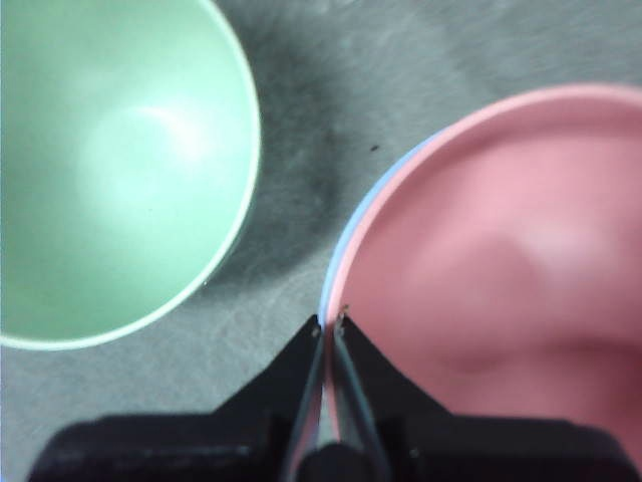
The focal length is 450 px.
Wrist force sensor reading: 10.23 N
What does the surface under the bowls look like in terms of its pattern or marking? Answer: It is a dark grey surface with a mottled, uneven look.
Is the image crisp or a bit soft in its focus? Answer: A bit soft and blurry
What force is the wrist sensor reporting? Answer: The wrist force sensor is reporting 10.23 N.
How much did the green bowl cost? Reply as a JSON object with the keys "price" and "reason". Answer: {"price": null, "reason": "The photo can't show what the bowl cost."}
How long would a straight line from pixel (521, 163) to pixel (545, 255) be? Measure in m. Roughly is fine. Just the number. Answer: 0.04
